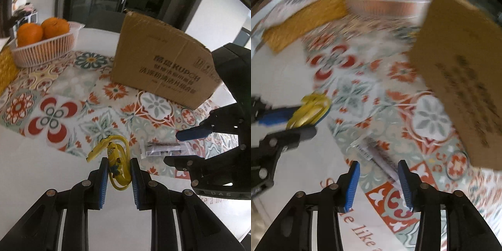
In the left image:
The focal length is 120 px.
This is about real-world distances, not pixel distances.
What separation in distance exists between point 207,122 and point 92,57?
31.5 cm

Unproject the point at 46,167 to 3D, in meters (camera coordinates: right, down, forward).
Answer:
(-0.113, 0.060, 0.135)

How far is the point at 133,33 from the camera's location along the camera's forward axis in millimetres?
147

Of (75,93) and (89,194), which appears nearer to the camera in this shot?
(89,194)

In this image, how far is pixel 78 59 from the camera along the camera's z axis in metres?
0.271

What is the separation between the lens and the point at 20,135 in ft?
0.466

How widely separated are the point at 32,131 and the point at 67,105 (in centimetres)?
7.9

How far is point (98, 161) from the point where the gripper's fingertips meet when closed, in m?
0.048

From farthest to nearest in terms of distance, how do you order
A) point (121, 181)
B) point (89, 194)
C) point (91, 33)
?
point (91, 33)
point (121, 181)
point (89, 194)

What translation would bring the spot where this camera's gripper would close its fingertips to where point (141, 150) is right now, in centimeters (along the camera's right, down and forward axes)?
(3.3, 0.0, 6.0)

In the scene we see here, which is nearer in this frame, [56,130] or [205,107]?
[56,130]

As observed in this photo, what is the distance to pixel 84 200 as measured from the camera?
6.1 centimetres

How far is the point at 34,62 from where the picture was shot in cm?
21.3

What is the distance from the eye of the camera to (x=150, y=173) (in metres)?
0.173

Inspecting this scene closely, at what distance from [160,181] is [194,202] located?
124mm

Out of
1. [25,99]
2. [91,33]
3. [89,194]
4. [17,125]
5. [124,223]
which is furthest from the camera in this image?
[91,33]

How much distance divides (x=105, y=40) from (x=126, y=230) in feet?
1.835

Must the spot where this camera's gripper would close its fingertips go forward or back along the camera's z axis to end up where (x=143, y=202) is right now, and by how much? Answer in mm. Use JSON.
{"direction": "back", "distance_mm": 65}

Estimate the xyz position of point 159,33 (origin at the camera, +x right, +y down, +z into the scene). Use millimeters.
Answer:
(54, -145, 139)

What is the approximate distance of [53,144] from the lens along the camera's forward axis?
0.508ft

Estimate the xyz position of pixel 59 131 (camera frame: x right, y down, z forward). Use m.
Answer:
(-0.105, 0.008, 0.167)

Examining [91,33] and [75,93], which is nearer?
[75,93]

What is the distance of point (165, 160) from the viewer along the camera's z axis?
0.154 metres

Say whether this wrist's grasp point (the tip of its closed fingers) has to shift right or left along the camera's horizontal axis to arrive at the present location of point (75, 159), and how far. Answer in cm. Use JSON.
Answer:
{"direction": "left", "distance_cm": 6.4}

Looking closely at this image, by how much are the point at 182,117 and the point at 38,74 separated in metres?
0.364

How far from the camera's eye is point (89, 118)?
0.630ft

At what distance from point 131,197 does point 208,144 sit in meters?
0.224
